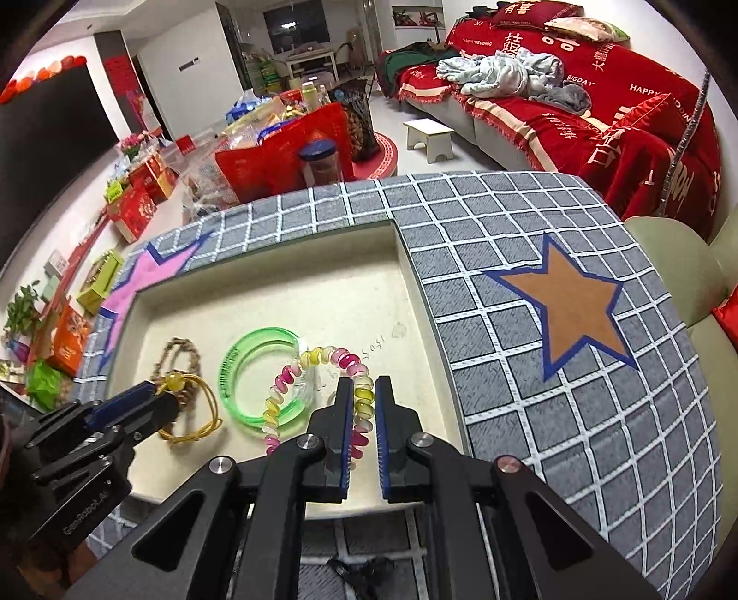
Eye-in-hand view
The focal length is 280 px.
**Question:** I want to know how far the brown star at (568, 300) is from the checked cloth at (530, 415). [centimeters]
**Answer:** 11.1 cm.

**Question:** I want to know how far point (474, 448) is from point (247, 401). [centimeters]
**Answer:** 15.9 cm.

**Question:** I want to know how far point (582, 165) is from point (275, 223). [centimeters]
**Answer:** 83.1 cm.

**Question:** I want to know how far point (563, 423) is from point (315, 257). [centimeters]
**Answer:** 23.9 cm.

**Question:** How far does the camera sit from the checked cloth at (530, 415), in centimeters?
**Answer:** 15.6 cm.

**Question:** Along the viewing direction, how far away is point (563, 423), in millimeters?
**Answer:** 147 mm.

